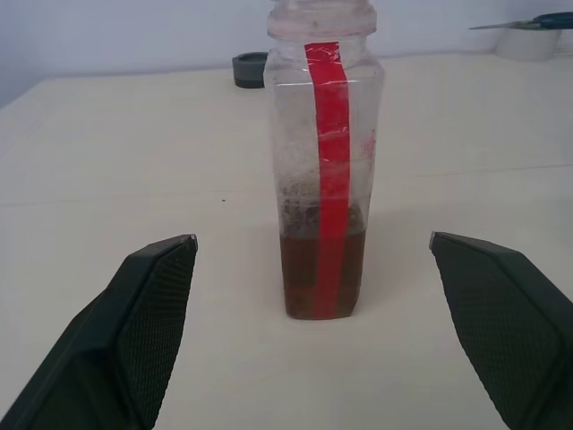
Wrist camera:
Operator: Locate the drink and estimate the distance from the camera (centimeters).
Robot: <317, 273>, 18 cm
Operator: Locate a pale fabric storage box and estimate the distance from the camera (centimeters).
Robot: There isn't a pale fabric storage box in this view.
